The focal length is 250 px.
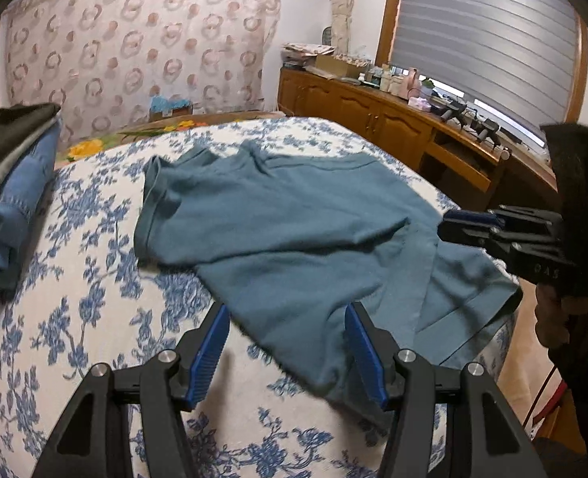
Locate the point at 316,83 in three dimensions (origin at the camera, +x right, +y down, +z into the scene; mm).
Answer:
(174, -1175, 1599)

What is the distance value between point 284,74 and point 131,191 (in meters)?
2.183

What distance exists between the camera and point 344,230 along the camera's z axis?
0.633ft

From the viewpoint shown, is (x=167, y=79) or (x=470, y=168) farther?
(x=167, y=79)

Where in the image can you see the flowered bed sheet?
(70, 299)

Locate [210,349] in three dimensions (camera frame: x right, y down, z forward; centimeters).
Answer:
(-3.2, 4.2, 8.4)

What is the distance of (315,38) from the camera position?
176.7 centimetres

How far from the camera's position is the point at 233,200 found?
191mm

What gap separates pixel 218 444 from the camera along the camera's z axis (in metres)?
0.089

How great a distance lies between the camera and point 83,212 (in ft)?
0.615

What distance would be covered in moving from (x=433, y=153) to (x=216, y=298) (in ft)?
4.271

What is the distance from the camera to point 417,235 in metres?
0.208

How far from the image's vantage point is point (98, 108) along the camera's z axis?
4.011 feet

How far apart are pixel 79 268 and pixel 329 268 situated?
0.202 metres

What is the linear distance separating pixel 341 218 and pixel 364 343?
5.15 inches

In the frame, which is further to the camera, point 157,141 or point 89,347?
point 157,141

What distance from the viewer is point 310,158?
31.2 cm

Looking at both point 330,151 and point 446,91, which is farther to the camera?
point 446,91
